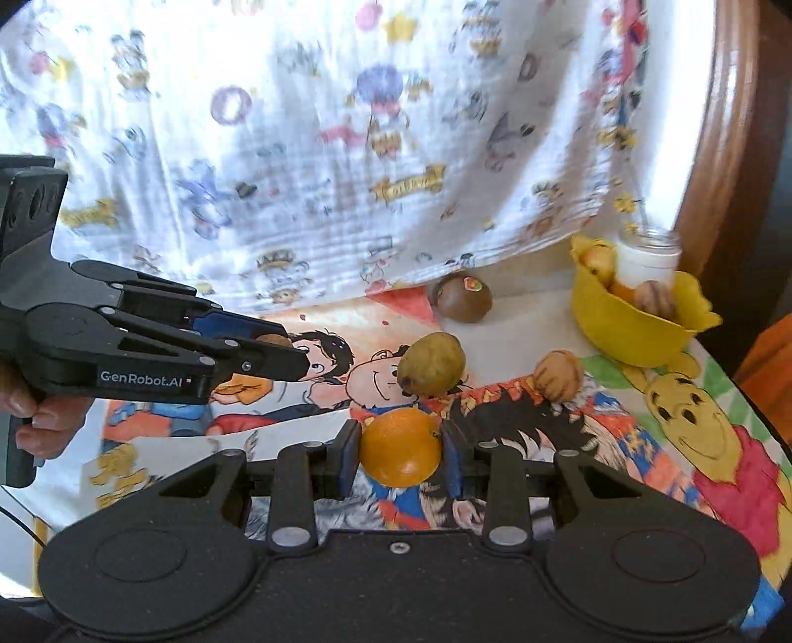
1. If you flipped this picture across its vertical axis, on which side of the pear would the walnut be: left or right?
left
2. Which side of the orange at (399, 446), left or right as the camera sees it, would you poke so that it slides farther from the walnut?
right
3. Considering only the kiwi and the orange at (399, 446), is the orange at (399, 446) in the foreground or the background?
the foreground
